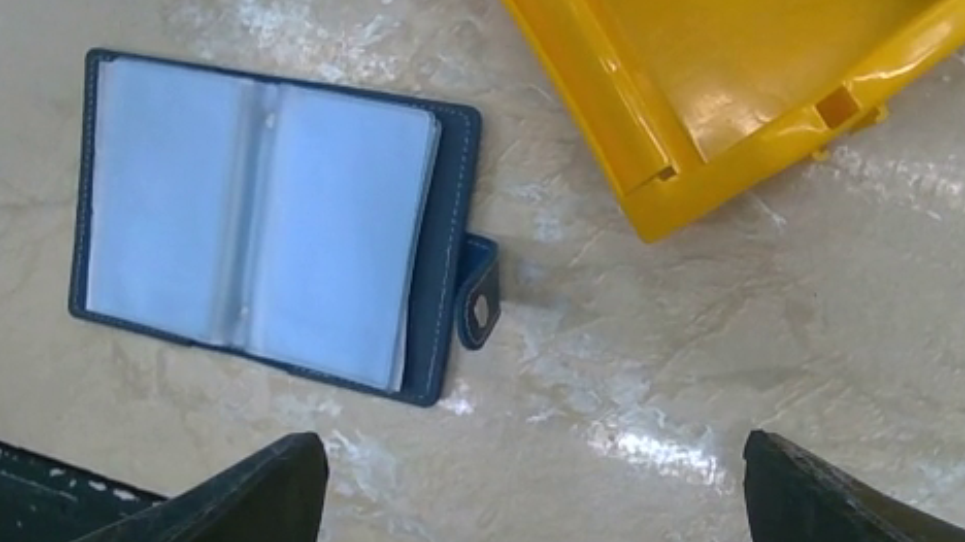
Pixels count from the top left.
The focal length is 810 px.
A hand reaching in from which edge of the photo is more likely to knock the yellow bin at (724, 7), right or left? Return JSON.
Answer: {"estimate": "right"}
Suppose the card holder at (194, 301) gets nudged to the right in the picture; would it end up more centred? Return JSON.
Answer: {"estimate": "yes"}
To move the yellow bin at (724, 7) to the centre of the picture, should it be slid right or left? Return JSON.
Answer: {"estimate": "left"}
